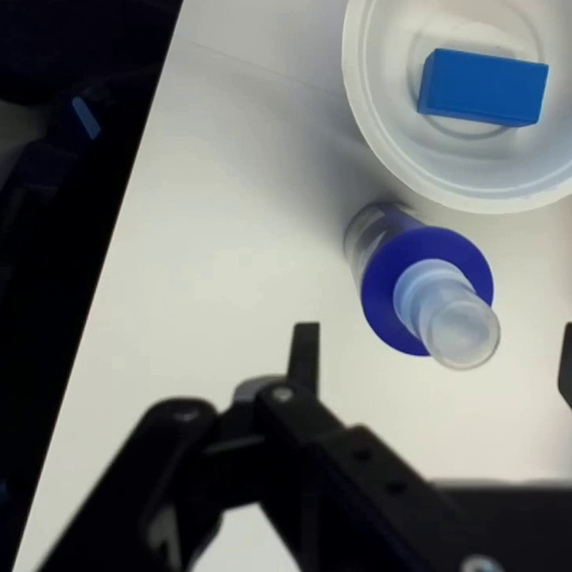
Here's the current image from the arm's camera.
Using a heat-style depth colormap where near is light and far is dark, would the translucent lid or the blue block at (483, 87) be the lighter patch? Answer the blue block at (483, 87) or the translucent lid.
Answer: The translucent lid.
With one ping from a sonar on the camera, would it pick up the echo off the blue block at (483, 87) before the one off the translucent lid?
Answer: No.
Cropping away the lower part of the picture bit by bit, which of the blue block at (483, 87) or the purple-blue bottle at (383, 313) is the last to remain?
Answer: The blue block.
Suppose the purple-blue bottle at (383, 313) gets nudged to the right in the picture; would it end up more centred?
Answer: No.
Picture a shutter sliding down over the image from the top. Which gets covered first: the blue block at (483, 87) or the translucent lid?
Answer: The blue block.
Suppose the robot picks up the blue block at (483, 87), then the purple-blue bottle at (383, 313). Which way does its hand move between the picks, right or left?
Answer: Left.
